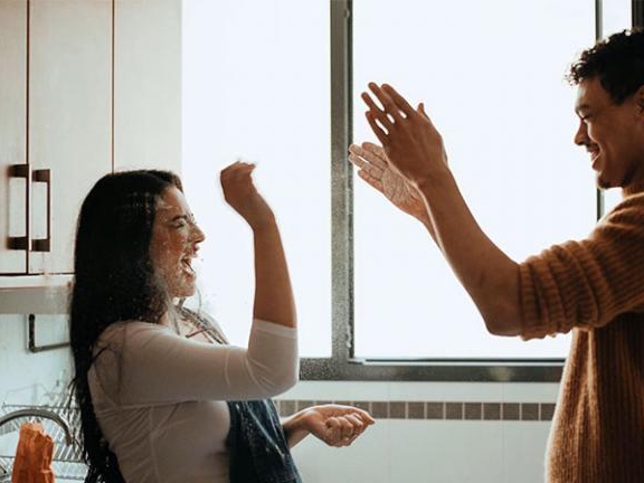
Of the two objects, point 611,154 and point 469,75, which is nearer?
point 611,154

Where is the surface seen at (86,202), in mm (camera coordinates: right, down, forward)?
(-289, -47, 1035)

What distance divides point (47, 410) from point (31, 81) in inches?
23.7

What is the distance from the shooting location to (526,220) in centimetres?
182

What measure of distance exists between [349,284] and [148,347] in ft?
3.13

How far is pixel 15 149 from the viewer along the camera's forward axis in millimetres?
1129

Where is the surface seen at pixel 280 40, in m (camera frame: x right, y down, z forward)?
(-0.09, -0.44, 1.85)

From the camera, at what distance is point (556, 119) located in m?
1.81

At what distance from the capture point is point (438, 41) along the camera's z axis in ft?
5.98

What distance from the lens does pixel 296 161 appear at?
1.84m

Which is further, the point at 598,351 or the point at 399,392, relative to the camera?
the point at 399,392

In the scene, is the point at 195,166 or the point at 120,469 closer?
the point at 120,469

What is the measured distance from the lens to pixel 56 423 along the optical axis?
148 cm

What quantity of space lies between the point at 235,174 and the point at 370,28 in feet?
3.32

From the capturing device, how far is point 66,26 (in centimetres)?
128

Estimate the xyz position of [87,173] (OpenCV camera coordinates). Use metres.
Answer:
(-0.37, -0.11, 1.34)

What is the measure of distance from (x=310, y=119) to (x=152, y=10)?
0.41 metres

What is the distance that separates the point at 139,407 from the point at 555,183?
3.83 ft

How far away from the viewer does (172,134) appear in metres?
1.70

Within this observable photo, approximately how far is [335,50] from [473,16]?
312 mm

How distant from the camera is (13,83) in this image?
44.6 inches
